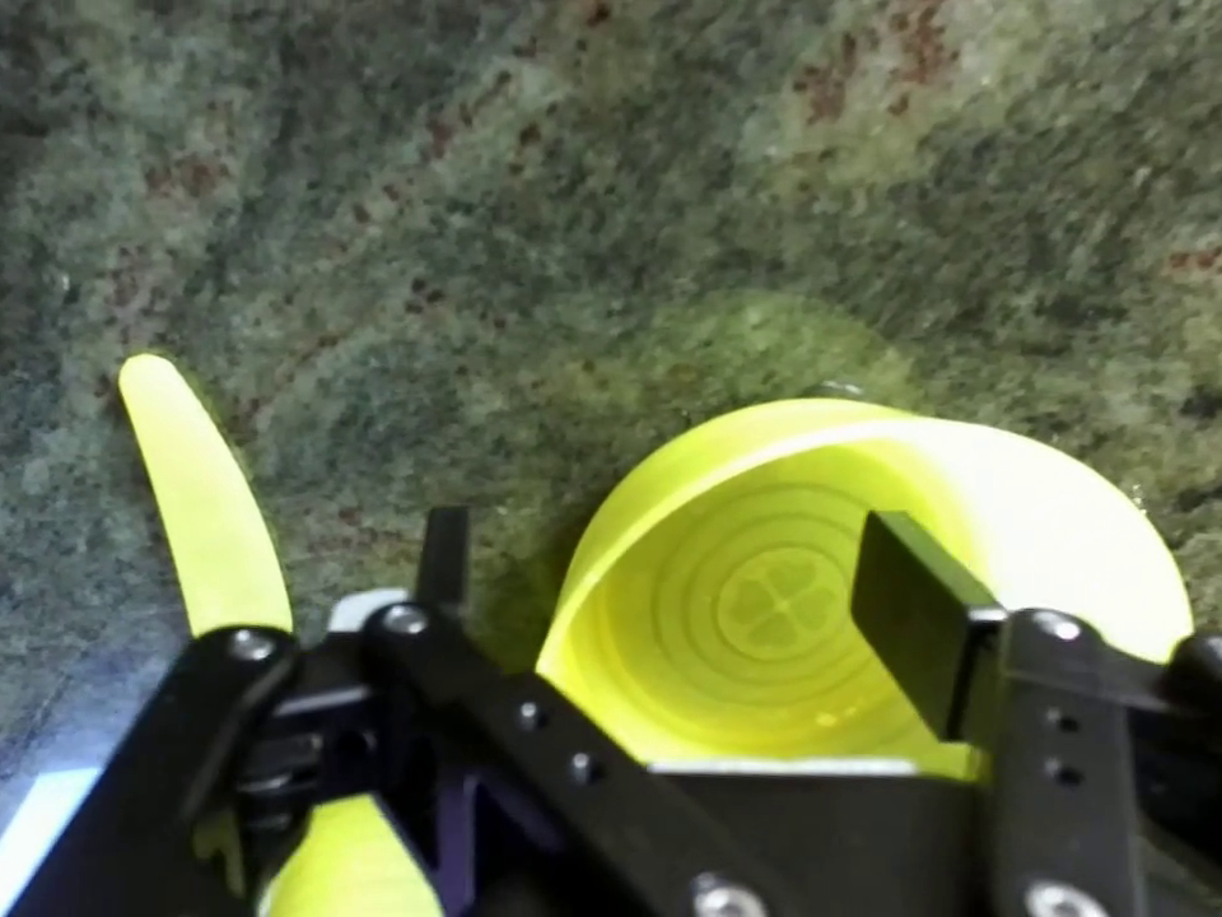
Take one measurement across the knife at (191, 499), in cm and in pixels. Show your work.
Real size: about 2.0 cm
Opposite edges: (157, 509), (247, 483)
Apparent size = sqrt((247 - 157)^2 + (509 - 483)^2) = 94 px
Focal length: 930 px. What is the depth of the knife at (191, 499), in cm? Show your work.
Depth = focal length * real size / apparent size = 930 * 2.0 / 94 = 19.8 cm
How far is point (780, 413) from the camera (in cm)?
18.0
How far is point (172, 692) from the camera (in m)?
0.105
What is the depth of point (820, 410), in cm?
17.8
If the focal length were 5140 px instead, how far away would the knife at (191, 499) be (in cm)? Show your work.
Depth = focal length * real size / apparent size = 5140 * 2.0 / 94 = 109.4 cm
